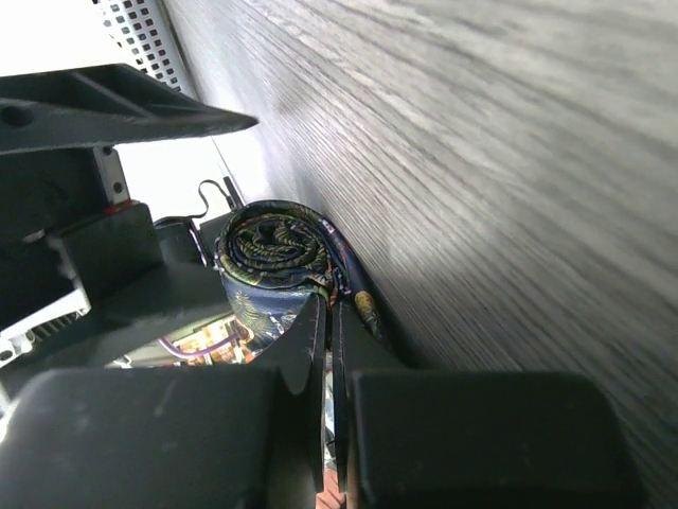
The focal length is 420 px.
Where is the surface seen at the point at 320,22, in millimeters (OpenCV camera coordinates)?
(-4, -49, 88)

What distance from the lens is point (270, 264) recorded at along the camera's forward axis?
0.145 m

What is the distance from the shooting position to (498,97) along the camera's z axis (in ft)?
0.161

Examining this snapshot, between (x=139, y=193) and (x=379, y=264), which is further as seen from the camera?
(x=139, y=193)

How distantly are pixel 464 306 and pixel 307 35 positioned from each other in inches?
2.81

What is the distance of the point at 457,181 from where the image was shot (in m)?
0.065

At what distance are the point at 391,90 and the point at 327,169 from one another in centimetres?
5.6

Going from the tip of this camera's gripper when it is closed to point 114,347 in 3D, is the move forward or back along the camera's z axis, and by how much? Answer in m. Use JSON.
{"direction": "forward", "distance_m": 0.041}

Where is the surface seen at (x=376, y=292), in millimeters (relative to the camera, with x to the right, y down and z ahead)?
(11, 12, 132)

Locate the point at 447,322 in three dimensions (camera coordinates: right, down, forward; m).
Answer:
(0.023, 0.015, 0.089)

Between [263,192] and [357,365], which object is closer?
[357,365]

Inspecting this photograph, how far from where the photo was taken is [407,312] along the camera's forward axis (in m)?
0.112

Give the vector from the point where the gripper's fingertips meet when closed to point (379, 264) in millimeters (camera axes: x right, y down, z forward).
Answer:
(14, -15, -32)

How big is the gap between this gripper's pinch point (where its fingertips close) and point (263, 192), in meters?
0.173

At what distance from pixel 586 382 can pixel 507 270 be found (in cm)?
2.8

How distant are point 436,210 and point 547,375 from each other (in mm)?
43

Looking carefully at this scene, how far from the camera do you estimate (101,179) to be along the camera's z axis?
207mm

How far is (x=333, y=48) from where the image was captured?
0.286 feet

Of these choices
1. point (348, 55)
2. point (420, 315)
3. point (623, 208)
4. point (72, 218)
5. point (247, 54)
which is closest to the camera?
point (623, 208)

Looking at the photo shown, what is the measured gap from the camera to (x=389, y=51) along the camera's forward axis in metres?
0.067

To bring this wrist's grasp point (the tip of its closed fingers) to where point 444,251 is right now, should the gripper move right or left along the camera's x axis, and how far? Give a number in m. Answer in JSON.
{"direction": "right", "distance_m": 0.022}

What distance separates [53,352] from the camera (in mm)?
178

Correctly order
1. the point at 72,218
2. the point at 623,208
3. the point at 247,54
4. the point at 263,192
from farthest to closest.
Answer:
the point at 263,192 > the point at 72,218 > the point at 247,54 > the point at 623,208

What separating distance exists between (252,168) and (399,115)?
25.0 centimetres

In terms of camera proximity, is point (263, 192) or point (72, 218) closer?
point (72, 218)

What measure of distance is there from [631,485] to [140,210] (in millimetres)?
237

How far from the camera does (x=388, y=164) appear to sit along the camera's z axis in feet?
0.280
